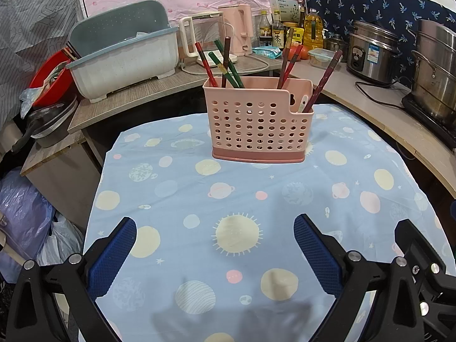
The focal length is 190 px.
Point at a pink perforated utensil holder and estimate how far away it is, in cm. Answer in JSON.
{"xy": [256, 125], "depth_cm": 31.6}
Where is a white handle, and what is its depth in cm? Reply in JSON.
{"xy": [184, 20], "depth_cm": 58.2}
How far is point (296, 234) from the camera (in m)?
0.108
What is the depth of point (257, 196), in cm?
30.5
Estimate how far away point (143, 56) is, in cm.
54.5
